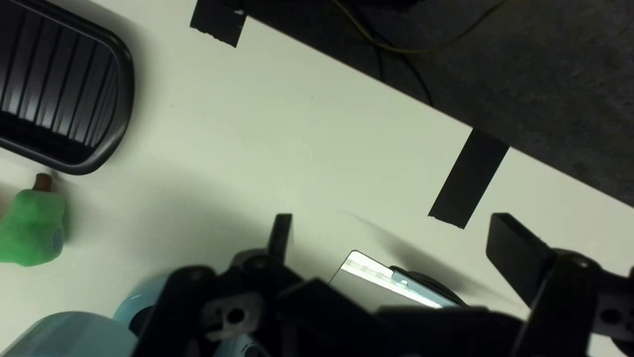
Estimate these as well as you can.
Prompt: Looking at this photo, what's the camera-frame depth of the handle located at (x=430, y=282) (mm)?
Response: The camera is 470 mm from the handle located at (x=430, y=282).

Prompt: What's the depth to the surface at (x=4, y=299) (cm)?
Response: Maybe 46.9 cm.

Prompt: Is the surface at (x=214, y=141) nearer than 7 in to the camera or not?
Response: nope

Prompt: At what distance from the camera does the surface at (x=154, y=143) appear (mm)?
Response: Roughly 414 mm from the viewpoint.

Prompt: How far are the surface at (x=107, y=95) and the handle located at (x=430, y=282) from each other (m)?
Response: ~0.438 m

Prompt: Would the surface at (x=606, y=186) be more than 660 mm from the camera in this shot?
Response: yep

